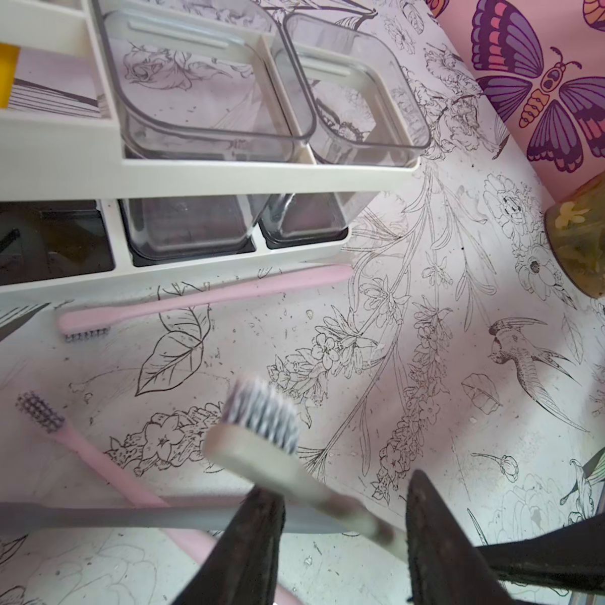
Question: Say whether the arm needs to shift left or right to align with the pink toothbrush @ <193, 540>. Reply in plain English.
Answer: Hmm, left.

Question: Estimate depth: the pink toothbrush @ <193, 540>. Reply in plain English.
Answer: Its depth is about 0.160m.

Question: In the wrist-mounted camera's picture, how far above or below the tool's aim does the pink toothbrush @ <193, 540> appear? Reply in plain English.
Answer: Should be 0.081m down.

